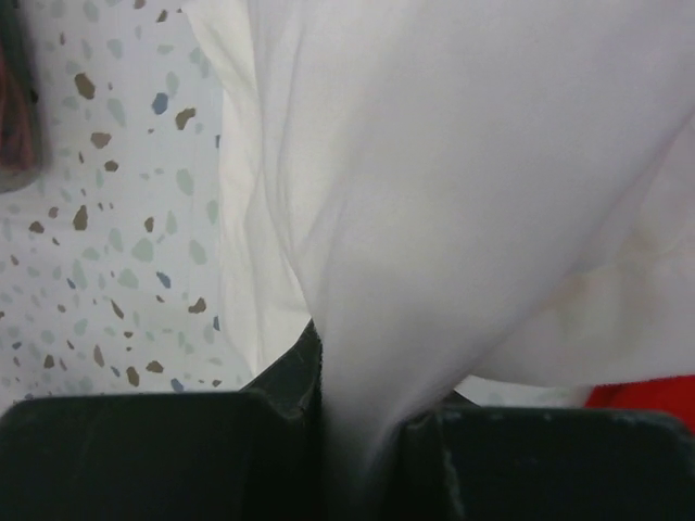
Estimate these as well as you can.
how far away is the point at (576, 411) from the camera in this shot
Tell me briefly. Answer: Around 3 cm.
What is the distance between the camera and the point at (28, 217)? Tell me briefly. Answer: Somewhere near 36 cm.
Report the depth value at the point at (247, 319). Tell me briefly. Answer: Approximately 29 cm.
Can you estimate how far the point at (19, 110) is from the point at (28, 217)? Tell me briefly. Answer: ~9 cm
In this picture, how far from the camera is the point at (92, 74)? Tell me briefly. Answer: The camera is 30 cm from the point at (92, 74).
